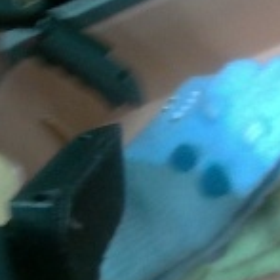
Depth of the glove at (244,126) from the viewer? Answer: Approx. 0.170 meters
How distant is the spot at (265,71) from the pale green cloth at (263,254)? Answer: Approx. 0.084 meters
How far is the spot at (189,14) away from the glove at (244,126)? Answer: Approx. 0.106 meters
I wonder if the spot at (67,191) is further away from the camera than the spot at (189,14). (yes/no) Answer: No
